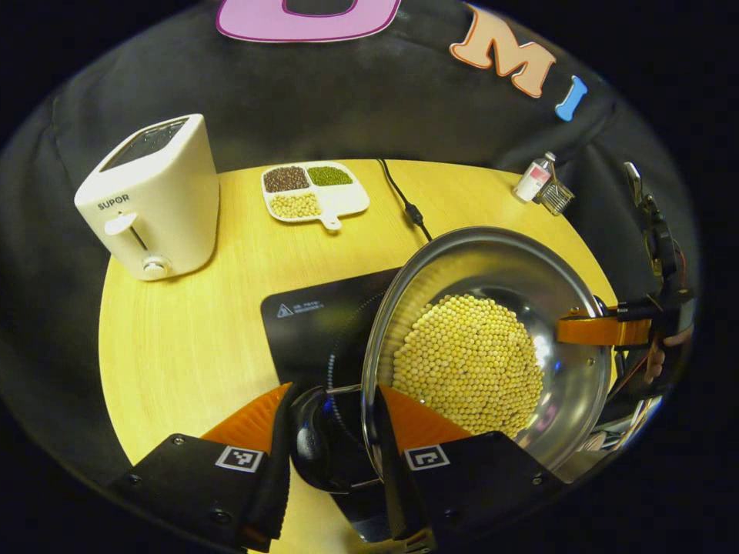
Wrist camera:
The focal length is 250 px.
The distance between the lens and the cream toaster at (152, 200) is 13.0cm.
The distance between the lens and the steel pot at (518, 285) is 22.2cm.
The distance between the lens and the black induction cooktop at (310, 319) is 19.5cm.
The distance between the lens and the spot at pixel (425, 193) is 43.5cm.
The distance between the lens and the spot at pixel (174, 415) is 13.9cm.
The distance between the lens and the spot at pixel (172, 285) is 21.3cm.
